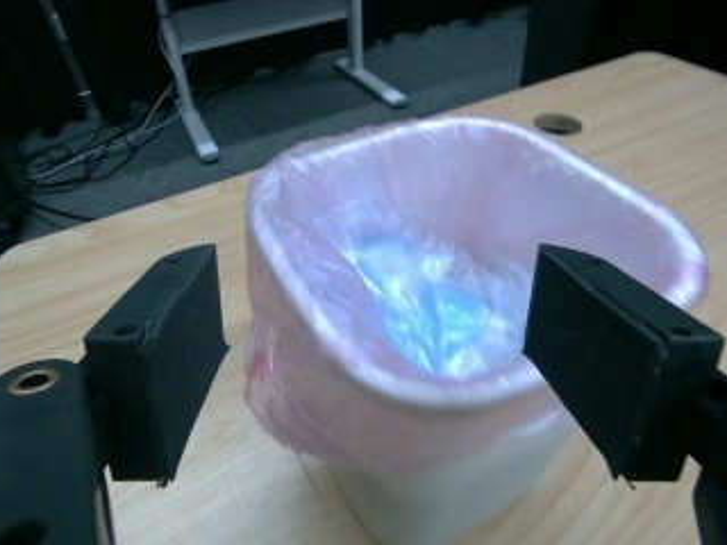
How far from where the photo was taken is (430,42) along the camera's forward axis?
8.259 ft

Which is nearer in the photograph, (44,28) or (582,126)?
(582,126)

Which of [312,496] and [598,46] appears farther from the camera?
[598,46]

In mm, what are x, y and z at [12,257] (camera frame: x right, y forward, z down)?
(-291, 391, -12)

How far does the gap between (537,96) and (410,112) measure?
1.453 m

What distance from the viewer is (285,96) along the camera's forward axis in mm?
2132

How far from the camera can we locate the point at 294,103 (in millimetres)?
2081

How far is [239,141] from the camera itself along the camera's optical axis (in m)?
1.853

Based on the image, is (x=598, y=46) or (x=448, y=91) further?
(x=448, y=91)

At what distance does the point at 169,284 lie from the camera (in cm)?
8.4

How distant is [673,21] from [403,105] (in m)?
0.956

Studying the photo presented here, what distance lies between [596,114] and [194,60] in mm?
1976

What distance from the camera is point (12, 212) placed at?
1388mm

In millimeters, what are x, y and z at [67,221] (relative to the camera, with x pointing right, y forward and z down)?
(-949, 1521, -164)

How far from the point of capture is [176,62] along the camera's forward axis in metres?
1.801

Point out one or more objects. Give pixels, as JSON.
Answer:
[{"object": "bin", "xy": [446, 443]}]

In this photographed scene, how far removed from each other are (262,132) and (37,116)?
2.928ft

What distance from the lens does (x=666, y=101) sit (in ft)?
1.877
